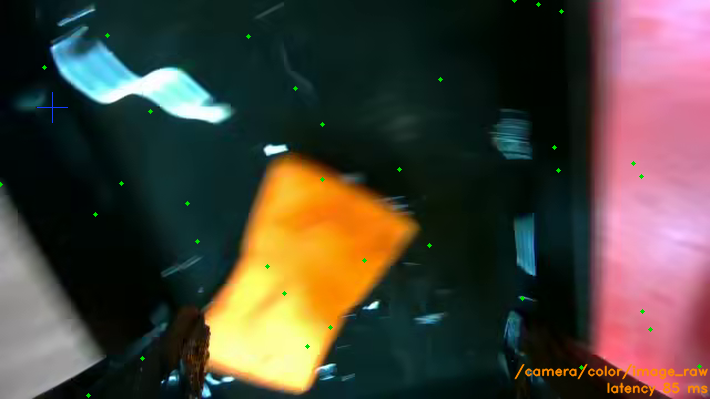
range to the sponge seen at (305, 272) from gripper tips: 6.0 centimetres
